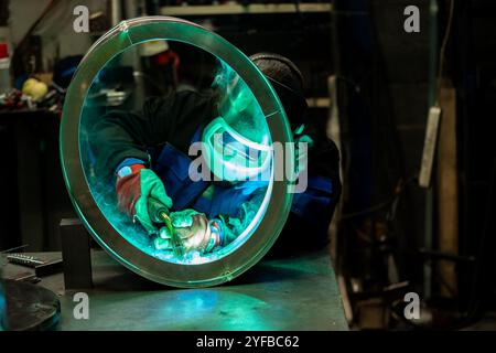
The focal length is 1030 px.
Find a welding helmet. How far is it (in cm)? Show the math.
Location: (236, 131)
Opposite edges: (228, 65), (240, 180)
Apparent size = √((240 − 228)² + (180 − 65)²) = 116 px
Real size ≈ 33.3 cm
Distance from the camera = focal length × real size ÷ apparent size = 1030 × 33.3 ÷ 116 = 295.7 cm
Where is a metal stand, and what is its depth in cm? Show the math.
Location: (76, 254)
Opposite edges: (72, 218), (79, 288)
Apparent size = √((79 − 72)² + (288 − 218)²) = 70 px
Real size ≈ 19.6 cm
Distance from the camera = focal length × real size ÷ apparent size = 1030 × 19.6 ÷ 70 = 288.4 cm
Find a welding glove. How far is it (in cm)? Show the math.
Location: (140, 193)
Opposite edges: (129, 166), (153, 233)
Apparent size = √((153 − 129)² + (233 − 166)²) = 71 px
Real size ≈ 20.5 cm
Distance from the camera = focal length × real size ÷ apparent size = 1030 × 20.5 ÷ 71 = 297.4 cm
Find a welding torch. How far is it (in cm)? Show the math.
Location: (163, 217)
Opposite edges: (150, 198), (183, 254)
Apparent size = √((183 − 150)² + (254 − 198)²) = 65 px
Real size ≈ 18.6 cm
Distance from the camera = focal length × real size ÷ apparent size = 1030 × 18.6 ÷ 65 = 294.7 cm
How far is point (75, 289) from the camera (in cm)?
289.8
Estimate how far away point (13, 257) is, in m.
3.154
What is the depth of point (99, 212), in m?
2.819
